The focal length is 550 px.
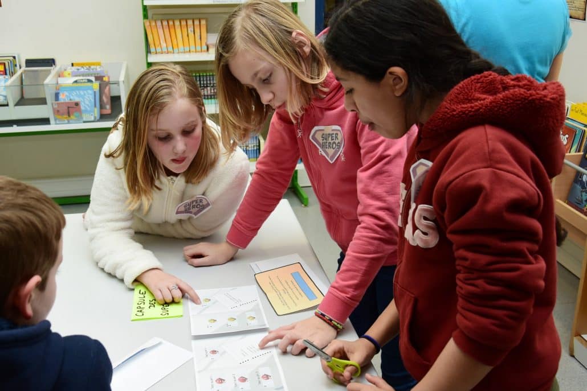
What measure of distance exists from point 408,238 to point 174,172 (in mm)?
829

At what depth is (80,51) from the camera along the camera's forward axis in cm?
338

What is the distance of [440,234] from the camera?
822 mm

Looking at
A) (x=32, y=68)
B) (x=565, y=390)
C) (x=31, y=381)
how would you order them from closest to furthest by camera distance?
1. (x=31, y=381)
2. (x=565, y=390)
3. (x=32, y=68)

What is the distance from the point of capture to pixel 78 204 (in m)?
3.59

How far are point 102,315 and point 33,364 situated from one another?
565mm

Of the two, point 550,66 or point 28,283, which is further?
point 550,66

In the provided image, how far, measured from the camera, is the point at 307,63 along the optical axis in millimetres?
1296

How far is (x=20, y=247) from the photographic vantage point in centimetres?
68

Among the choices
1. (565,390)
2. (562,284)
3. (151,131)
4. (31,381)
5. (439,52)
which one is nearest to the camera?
(31,381)

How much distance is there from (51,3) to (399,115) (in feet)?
10.1

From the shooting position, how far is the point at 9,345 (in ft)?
2.10

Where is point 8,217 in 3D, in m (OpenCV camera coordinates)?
(-0.35, 0.03, 0.67)

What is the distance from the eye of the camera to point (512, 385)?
84 centimetres

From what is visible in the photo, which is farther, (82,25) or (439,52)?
(82,25)

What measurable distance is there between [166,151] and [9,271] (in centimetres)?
74

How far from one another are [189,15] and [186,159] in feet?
7.33

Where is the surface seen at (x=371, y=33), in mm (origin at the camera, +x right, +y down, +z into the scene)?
(117, -242, 814)

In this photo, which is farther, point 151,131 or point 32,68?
point 32,68

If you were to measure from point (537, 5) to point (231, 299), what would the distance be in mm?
1112

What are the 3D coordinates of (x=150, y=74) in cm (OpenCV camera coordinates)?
(-37, -31, 140)

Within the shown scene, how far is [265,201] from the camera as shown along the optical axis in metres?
1.53

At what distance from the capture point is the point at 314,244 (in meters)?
2.98
